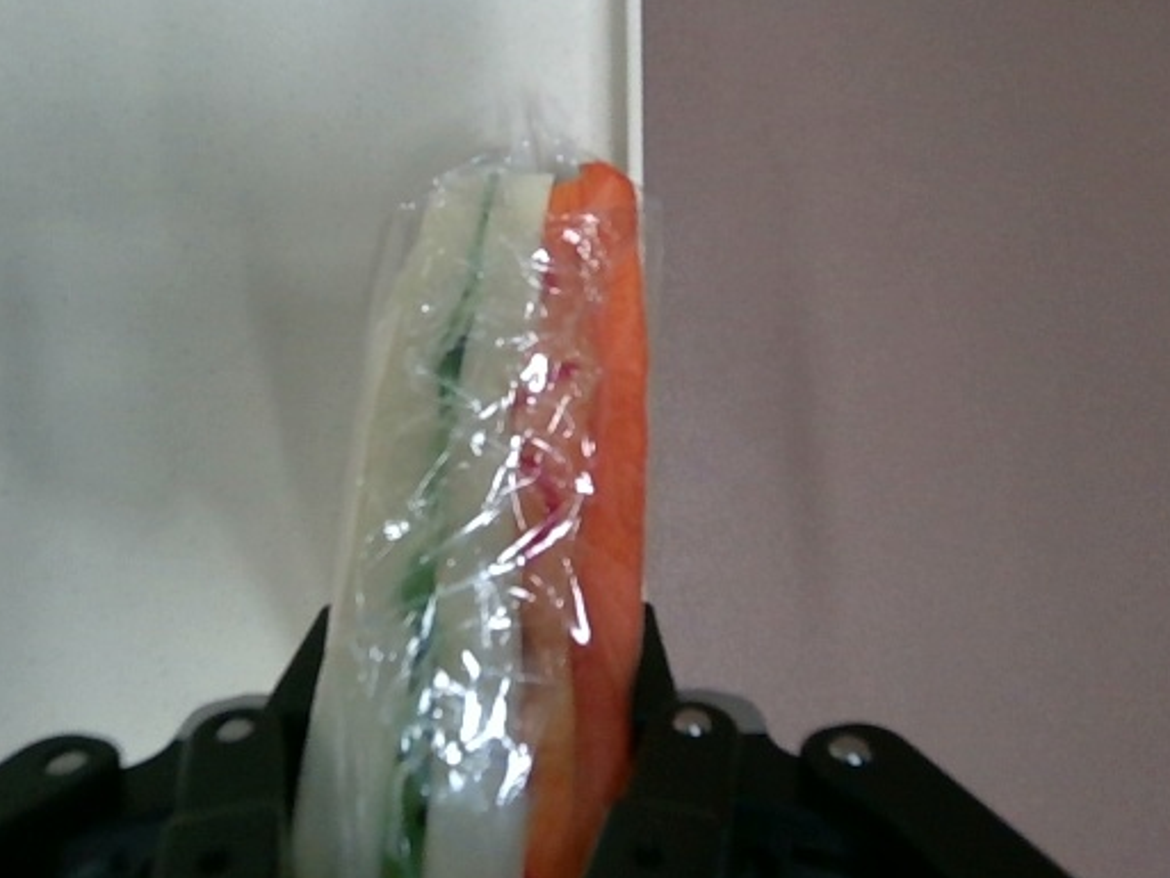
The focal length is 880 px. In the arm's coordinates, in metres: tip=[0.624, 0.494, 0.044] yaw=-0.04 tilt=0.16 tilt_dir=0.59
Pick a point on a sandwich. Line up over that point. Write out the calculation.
Sandwich: pixel (493, 521)
Where the gripper would land: (493, 640)
Offset right in the image ~ -0.001 m
Offset up in the image ~ 0.029 m
Image right, in the arm's axes = (cos(yaw), sin(yaw)) = (cos(-0.04), sin(-0.04)) = (0.999, -0.040)
Image up, in the arm's axes = (-sin(yaw), cos(yaw)) = (0.040, 0.999)
Move = offset right * image right + offset up * image up = -0.001 * (0.999, -0.040) + 0.029 * (0.040, 0.999) = (0.000, 0.029) m
New position = tip + move = (0.624, 0.494) + (0.000, 0.029) = (0.624, 0.523) m
Distance to move = sqrt(0.000**2 + 0.029**2) = 0.029 m
Lined up before moving (within 0.02 m)? 0.029 >= 0.02, so no
